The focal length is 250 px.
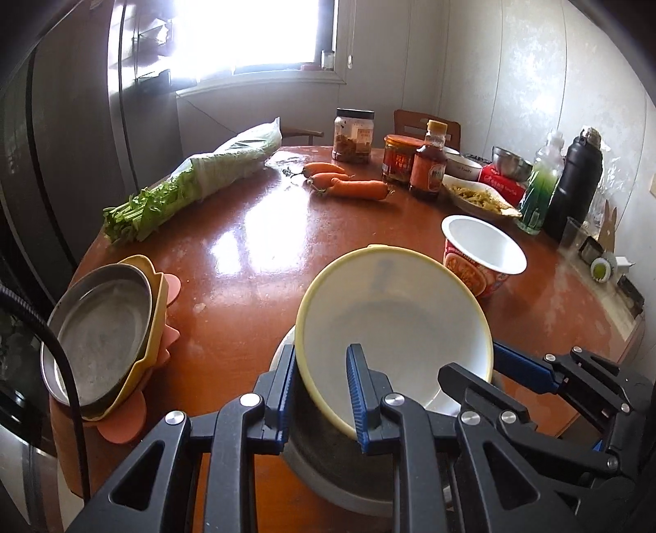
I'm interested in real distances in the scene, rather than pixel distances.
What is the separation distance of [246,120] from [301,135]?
31.9cm

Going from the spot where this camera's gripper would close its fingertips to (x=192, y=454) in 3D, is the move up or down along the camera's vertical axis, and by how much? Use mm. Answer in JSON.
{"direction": "down", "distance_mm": 22}

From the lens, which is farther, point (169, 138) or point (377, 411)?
point (169, 138)

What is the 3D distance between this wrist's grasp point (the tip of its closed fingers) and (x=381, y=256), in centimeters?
6.7

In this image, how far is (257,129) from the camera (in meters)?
0.476

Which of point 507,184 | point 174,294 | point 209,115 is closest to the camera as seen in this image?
point 174,294

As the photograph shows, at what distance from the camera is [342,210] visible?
1.207ft

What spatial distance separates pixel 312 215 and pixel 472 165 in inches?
19.26

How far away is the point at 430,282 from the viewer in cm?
15.3

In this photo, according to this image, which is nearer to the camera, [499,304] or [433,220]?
[499,304]

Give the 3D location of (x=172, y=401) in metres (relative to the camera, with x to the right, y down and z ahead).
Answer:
(-0.115, 0.086, 0.150)

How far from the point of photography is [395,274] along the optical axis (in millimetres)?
157

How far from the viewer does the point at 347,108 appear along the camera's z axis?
115.5 centimetres

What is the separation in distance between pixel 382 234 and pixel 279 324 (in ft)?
0.630

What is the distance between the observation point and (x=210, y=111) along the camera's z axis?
3.287ft

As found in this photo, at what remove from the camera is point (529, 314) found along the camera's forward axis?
23.2cm

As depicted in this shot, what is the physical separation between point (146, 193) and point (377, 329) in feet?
1.100

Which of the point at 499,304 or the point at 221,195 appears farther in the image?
the point at 221,195

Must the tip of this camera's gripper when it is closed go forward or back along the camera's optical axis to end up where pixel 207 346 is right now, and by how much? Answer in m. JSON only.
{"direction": "forward", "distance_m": 0.058}

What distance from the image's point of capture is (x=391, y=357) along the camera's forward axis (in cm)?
15.3

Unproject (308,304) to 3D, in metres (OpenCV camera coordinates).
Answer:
(-0.008, 0.009, 0.124)

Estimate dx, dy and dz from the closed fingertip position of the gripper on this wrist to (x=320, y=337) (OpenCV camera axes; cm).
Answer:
(-0.2, -0.7, 0.3)

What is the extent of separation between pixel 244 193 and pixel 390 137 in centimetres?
30.9

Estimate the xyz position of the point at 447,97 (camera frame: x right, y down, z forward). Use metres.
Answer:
(0.737, -1.143, 1.065)

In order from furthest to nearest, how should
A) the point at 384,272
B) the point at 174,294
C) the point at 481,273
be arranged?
the point at 481,273 > the point at 174,294 > the point at 384,272

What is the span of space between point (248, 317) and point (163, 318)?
3.08 inches

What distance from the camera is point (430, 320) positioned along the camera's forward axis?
6.18 inches
